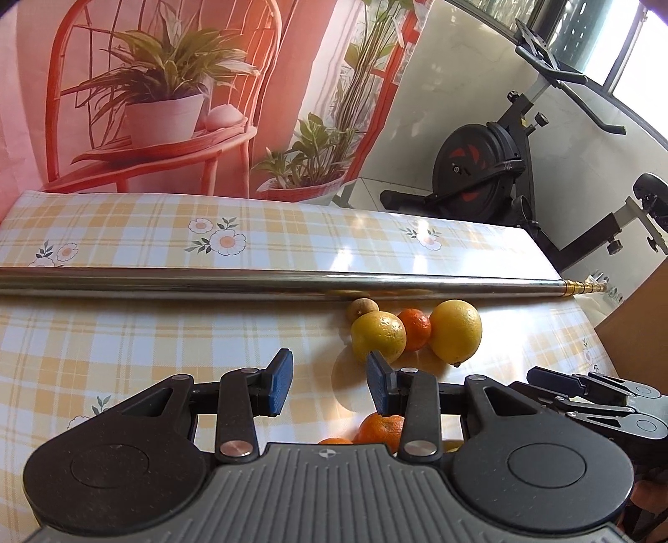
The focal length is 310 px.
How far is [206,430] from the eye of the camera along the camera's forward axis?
0.19 m

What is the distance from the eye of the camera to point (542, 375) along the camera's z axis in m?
0.23

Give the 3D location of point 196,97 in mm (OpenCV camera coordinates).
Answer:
(-218, -308, 419)

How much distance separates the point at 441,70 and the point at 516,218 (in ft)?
2.62

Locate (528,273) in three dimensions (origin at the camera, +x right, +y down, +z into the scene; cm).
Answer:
(34.3, -1.7, 45.5)

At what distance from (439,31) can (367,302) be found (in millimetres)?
1309

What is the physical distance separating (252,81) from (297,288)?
45.1 cm

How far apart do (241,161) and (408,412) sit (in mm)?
650

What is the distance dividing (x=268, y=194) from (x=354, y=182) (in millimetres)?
396

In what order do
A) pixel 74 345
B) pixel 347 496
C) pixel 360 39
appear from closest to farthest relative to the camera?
pixel 347 496 → pixel 74 345 → pixel 360 39

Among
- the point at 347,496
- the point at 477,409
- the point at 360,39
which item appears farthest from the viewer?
the point at 360,39

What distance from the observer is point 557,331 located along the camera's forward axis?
0.38 m

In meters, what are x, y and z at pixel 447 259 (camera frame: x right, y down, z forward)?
(0.162, -0.033, 0.403)

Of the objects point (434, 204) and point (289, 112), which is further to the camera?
point (434, 204)

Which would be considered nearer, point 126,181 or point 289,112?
point 126,181

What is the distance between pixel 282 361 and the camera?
121 millimetres

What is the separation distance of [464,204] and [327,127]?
729 millimetres

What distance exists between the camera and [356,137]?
839mm

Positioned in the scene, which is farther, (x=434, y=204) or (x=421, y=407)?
(x=434, y=204)

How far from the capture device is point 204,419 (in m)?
0.19

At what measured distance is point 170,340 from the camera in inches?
8.81

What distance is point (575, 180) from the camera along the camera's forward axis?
3.069 ft

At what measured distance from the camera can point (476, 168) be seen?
1.10 metres
